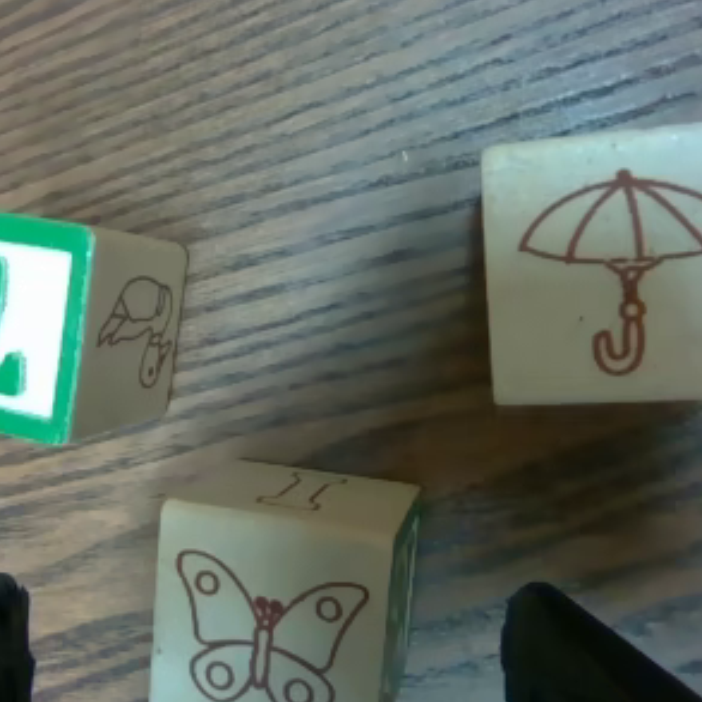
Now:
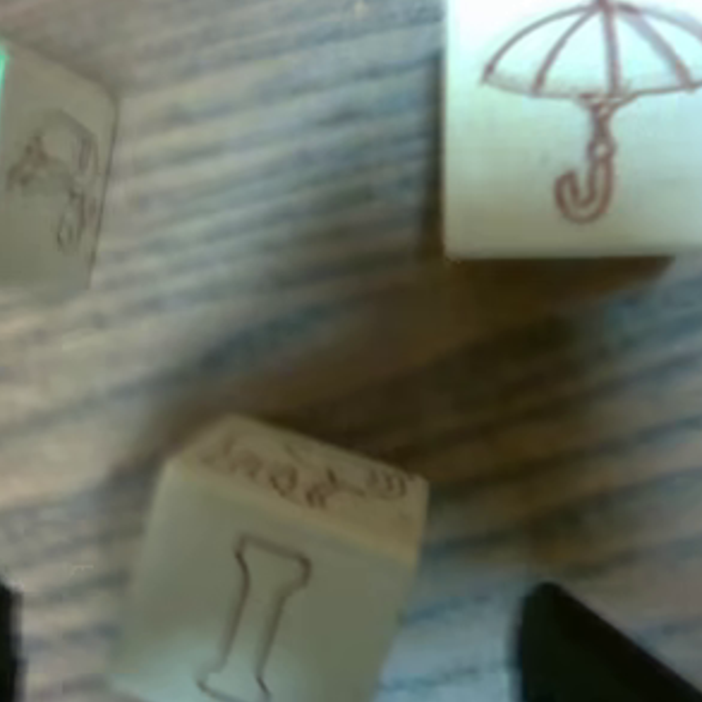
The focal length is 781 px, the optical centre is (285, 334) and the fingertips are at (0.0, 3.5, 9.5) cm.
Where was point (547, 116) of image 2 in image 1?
[581, 278]
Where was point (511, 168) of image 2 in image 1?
[551, 326]
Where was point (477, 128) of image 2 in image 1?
[517, 289]
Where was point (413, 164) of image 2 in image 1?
[460, 297]
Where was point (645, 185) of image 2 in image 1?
[675, 340]
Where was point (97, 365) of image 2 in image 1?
[176, 487]
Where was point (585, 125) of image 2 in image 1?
[617, 287]
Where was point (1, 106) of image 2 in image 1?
[91, 284]
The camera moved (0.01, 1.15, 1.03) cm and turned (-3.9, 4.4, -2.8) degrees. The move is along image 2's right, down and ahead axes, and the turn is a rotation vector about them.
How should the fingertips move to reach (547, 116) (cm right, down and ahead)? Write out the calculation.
In image 1: (581, 278)
Lens distortion: small
Without the rotation = (581, 278) rotated by (3.9, -4.4, 2.8) degrees = (519, 239)
Parallax in y = 239 − 116 = 123 px
Pixels from centre = 239 − 334 = -95 px
Depth = (focal length × move down − pixels from centre × move ahead) ÷ parallax = (781 × 1.15 − (-95) × 1.03) ÷ 123 = (898.15 − (-97.85)) ÷ 123 = 996 ÷ 123 = 8.1 cm
Right of the camera = (x − centre x) × depth ÷ focal length = (547 − 285) × 8.1 ÷ 781 = 2.7 cm
Down from the camera = (y − centre y) × depth ÷ focal length = (116 − 334) × 8.1 ÷ 781 = -2.3 cm
Offset = (right, down, depth) − fingertips = (2.7, -2.3, 8.1) − (0.0, 3.5, 9.5) = (2.7, -5.8, -1.4) cm
Is that point where the fingertips would close? no
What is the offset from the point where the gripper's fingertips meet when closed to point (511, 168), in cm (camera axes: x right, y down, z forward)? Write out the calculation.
In image 1: (551, 326)
Lens distortion: small
Without the rotation = (551, 326) rotated by (3.9, -4.4, 2.8) degrees = (488, 285)
Parallax in y = 285 − 168 = 117 px
Pixels from centre = 285 − 334 = -49 px
Depth = (focal length × move down − pixels from centre × move ahead) ÷ parallax = (781 × 1.15 − (-49) × 1.03) ÷ 117 = (898.15 − (-50.47)) ÷ 117 = 948.62 ÷ 117 = 8.1 cm
Right of the camera = (x − centre x) × depth ÷ focal length = (511 − 285) × 8.1 ÷ 781 = 2.3 cm
Down from the camera = (y − centre y) × depth ÷ focal length = (168 − 334) × 8.1 ÷ 781 = -1.7 cm
Offset = (right, down, depth) − fingertips = (2.3, -1.7, 8.1) − (0.0, 3.5, 9.5) = (2.3, -5.2, -1.4) cm
Is that point where the fingertips would close? no
